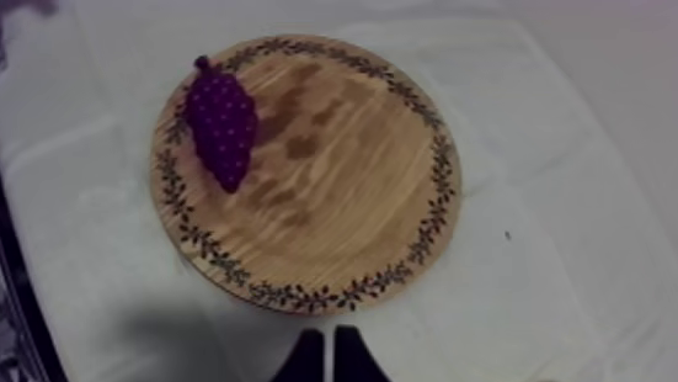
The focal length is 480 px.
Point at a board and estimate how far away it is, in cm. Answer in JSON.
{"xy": [327, 185], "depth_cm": 45.3}
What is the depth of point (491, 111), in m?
0.535
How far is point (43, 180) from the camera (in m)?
0.390
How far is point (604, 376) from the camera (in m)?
0.458
